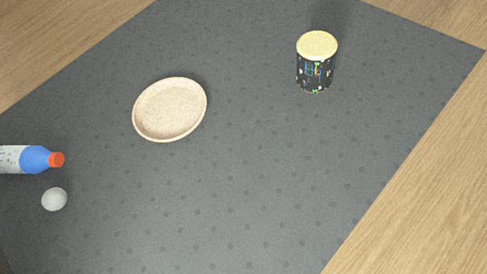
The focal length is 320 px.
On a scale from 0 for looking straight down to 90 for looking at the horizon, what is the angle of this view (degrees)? 29 degrees.
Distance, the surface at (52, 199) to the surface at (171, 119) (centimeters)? 26.3 cm.
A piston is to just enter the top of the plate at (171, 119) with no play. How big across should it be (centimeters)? 15.5 cm.
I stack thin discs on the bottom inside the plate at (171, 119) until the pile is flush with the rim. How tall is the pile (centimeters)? 1.5 cm.
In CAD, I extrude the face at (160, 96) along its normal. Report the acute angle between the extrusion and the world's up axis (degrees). 1 degree.
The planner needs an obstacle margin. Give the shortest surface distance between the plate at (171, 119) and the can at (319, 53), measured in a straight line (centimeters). 19.6 cm.
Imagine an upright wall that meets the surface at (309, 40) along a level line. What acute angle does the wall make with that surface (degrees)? 90 degrees.
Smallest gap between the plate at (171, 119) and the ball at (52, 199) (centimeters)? 17.3 cm.
